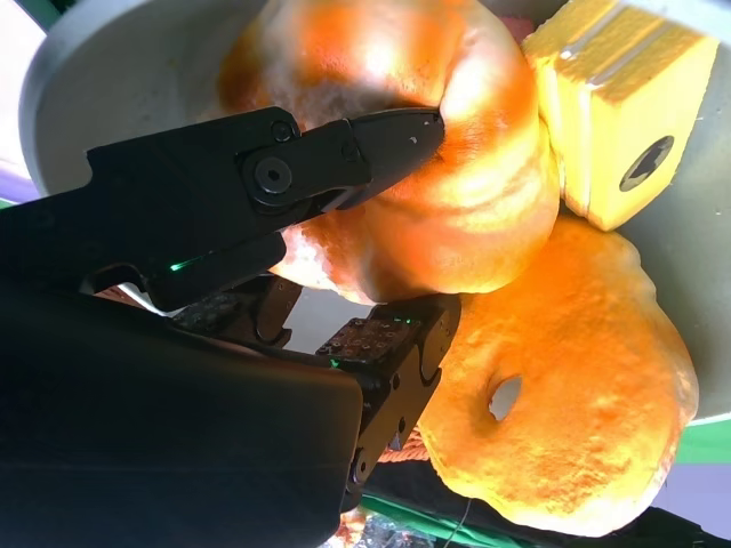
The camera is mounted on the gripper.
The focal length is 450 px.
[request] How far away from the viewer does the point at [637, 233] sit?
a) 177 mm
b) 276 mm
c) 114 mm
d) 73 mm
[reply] a
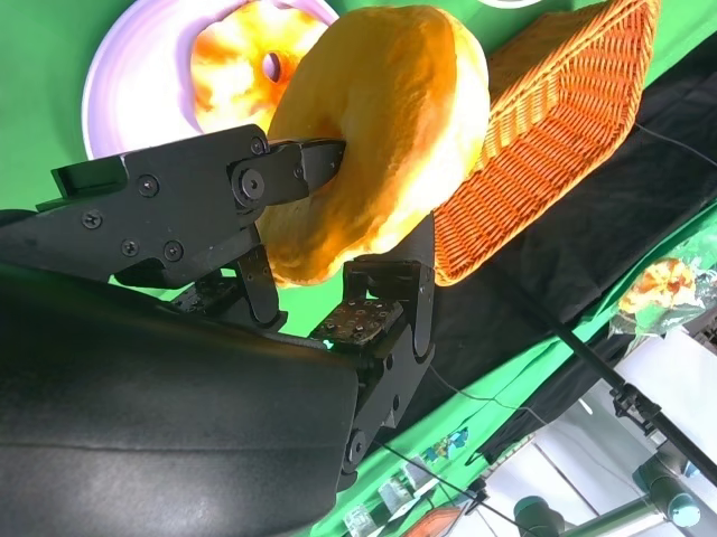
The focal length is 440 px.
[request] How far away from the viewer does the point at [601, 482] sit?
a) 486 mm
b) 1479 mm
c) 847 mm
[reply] b
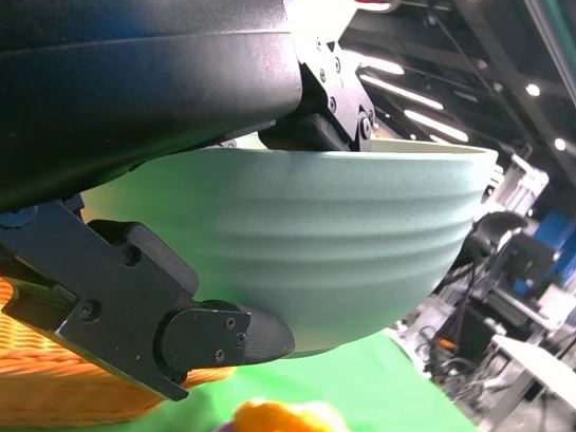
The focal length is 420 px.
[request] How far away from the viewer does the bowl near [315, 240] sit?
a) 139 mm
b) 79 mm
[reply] a
